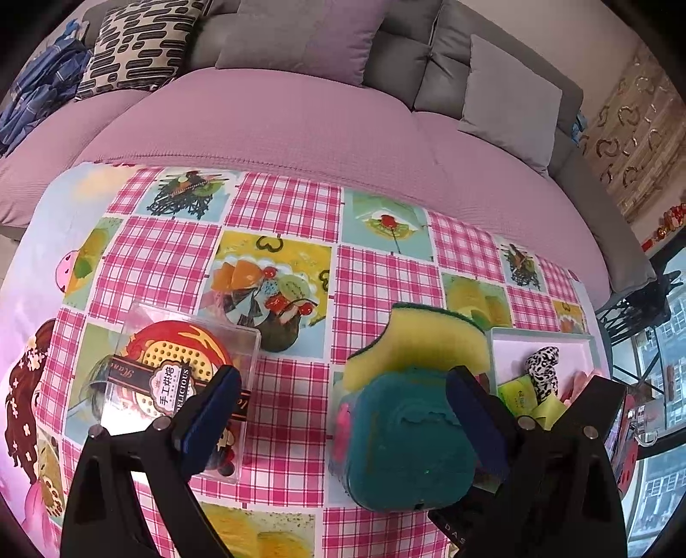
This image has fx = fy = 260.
Query: depth of pixel (320,485)
Result: about 16.8 cm
Query: Check if the sponge at (422,343) is closer to camera than the block at (407,437). Answer yes or no.
Result: no
Query: Distance of pixel (397,213) from the lens?
Result: about 32.1 cm
Query: Guess how far pixel (291,159) is from the lens.
Result: about 33.7 cm
Query: Estimate the distance between the camera and pixel (452,228).
Result: about 33.9 cm
Query: Please report the distance between the lens and pixel (210,280).
Result: about 21.8 cm
Query: How far does the camera sit from pixel (449,477)?
Result: about 11.3 cm
